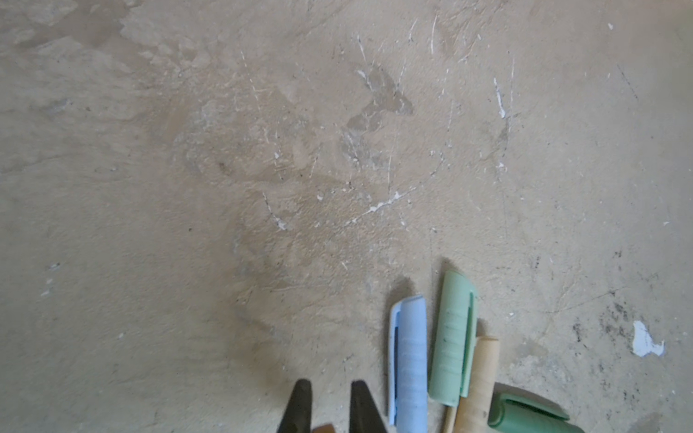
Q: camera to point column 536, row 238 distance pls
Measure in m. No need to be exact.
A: 0.20 m.
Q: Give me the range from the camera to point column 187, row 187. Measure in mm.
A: 131 mm.
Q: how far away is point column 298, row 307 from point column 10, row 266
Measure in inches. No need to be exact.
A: 4 in.
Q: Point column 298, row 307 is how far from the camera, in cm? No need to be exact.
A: 14 cm.
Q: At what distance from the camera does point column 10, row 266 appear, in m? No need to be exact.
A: 0.11 m.
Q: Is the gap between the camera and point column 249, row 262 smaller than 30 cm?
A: Yes.
